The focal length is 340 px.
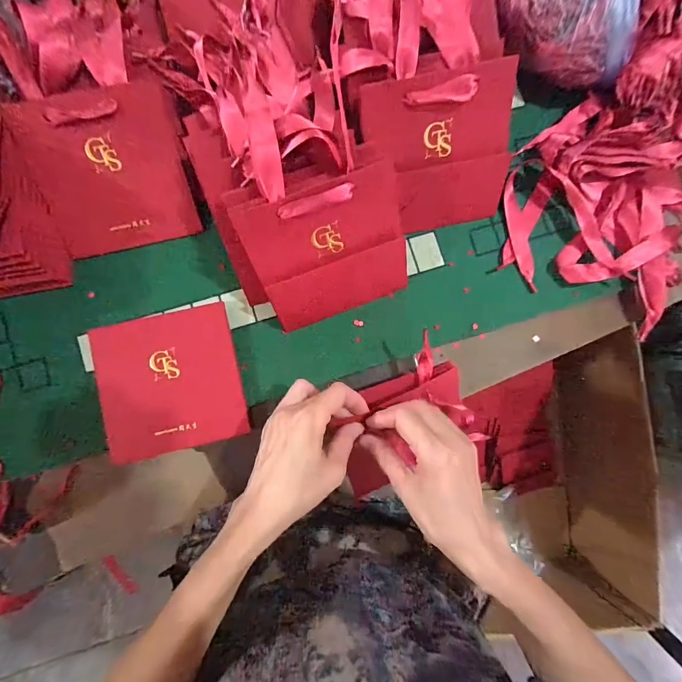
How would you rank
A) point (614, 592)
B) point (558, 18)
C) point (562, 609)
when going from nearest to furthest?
point (562, 609) < point (558, 18) < point (614, 592)

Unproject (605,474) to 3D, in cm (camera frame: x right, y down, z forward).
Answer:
(57.8, 29.2, 74.3)

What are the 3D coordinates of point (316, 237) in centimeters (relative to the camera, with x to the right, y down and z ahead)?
(-2.2, -9.2, 30.4)

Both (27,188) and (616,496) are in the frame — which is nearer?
(27,188)

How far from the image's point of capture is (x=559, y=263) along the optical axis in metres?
0.38

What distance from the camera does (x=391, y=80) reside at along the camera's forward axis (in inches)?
11.39

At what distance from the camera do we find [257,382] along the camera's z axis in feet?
1.20

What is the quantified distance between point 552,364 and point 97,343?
0.90 meters

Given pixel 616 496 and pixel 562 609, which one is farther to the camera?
pixel 616 496

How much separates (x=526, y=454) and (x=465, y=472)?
0.68 meters

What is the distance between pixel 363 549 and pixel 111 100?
535 mm

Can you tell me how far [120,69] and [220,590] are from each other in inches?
17.85

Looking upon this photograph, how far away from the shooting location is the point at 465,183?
35.1 centimetres

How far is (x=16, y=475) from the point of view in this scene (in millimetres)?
344

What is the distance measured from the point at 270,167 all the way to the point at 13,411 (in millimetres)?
357

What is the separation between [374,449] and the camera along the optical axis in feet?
1.01

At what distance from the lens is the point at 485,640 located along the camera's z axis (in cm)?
32.6

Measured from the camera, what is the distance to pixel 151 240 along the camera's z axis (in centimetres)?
35.9

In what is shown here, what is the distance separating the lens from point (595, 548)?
0.78 metres

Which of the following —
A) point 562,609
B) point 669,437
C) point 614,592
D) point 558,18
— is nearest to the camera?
point 562,609

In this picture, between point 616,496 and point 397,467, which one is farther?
point 616,496

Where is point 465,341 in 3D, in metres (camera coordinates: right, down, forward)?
(0.137, 0.000, 0.374)

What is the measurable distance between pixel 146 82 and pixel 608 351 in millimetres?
900
